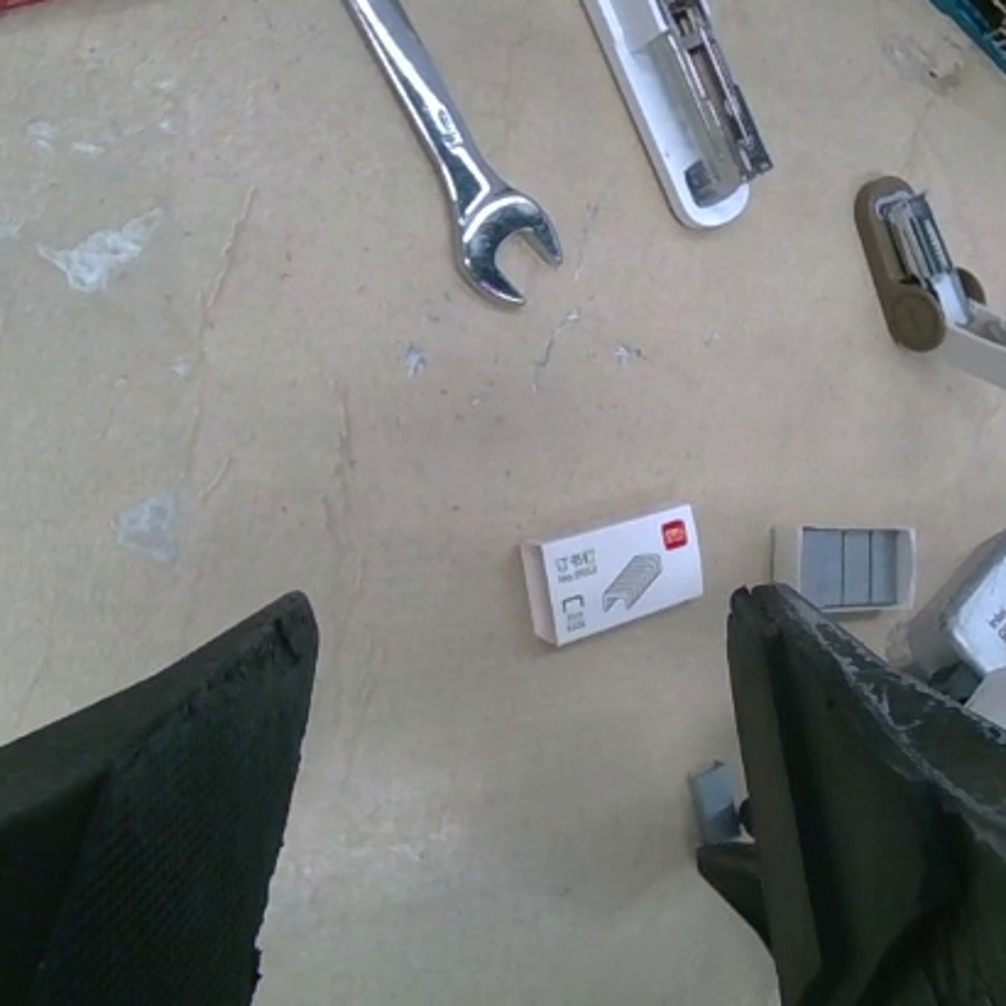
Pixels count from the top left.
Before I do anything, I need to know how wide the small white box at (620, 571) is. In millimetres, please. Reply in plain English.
Best guess: 30 millimeters.
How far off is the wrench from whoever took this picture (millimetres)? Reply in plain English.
318 millimeters, roughly.
